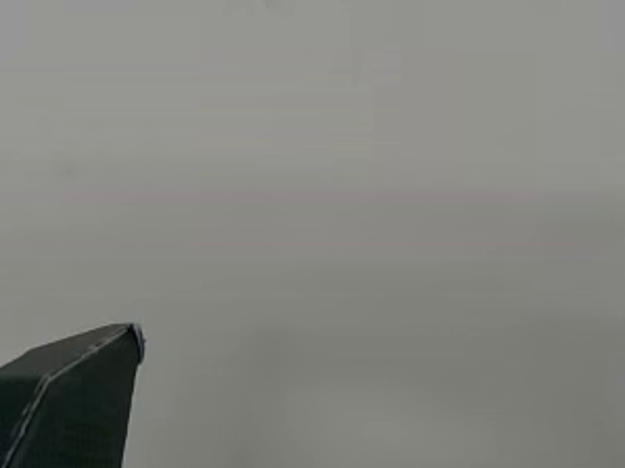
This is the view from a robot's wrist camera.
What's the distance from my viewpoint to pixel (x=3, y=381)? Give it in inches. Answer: about 2.9 in
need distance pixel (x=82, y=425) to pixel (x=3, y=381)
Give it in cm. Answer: about 0.9 cm
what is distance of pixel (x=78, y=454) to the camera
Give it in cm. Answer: about 7.6 cm
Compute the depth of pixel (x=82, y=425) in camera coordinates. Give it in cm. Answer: about 7.8 cm
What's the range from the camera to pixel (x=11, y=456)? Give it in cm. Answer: about 6.4 cm
